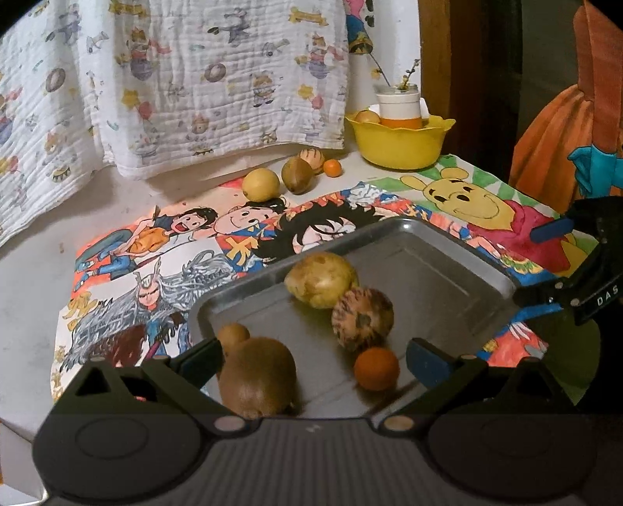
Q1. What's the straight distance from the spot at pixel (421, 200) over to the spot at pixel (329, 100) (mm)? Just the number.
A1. 251

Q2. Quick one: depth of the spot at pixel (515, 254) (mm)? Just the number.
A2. 277

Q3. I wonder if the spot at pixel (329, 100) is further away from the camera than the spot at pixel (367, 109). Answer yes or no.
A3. No.

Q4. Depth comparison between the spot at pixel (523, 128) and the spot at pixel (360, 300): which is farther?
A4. spot at pixel (523, 128)

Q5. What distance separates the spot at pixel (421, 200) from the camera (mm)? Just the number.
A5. 426

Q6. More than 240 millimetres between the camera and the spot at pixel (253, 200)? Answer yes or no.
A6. Yes.

